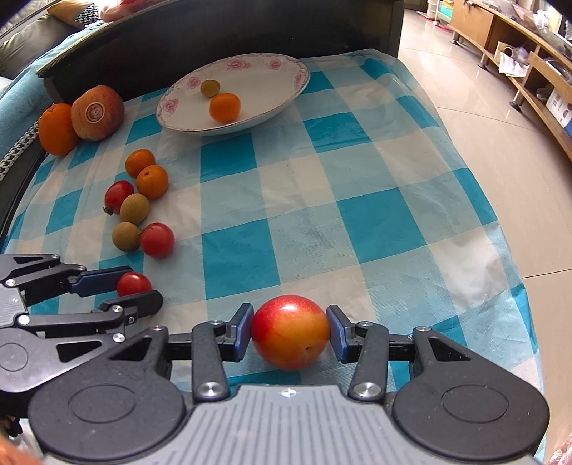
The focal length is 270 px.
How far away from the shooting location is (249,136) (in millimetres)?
251

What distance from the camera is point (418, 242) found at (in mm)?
179

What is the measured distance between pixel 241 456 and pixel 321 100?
31.2 centimetres

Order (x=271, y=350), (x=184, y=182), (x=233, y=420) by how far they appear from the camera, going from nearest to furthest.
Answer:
(x=233, y=420) → (x=271, y=350) → (x=184, y=182)

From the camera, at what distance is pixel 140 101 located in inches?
12.74

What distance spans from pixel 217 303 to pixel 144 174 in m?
0.138

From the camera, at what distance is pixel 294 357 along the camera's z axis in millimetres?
115

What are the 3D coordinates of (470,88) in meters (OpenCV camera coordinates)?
(0.748, -0.666, 0.763)

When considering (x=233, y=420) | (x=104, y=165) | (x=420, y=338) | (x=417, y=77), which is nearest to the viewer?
(x=233, y=420)

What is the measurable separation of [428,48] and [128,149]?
58.65 inches

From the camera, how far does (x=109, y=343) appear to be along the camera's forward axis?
10.5cm

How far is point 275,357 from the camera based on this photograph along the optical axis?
11.7cm

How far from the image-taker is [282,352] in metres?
0.114

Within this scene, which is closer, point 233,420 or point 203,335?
point 233,420

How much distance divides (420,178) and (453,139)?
0.589 m

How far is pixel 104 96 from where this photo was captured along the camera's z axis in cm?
24.0

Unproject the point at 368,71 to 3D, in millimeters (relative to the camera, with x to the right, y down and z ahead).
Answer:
(103, -234, 285)

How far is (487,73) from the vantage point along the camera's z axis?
2.789 ft

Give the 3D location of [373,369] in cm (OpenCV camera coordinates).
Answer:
(2.3, 3.3, 6.6)

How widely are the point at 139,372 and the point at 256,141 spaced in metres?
0.234

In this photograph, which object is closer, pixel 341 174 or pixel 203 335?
pixel 203 335

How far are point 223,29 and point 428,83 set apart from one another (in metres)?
0.842

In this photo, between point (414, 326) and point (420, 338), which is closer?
point (420, 338)
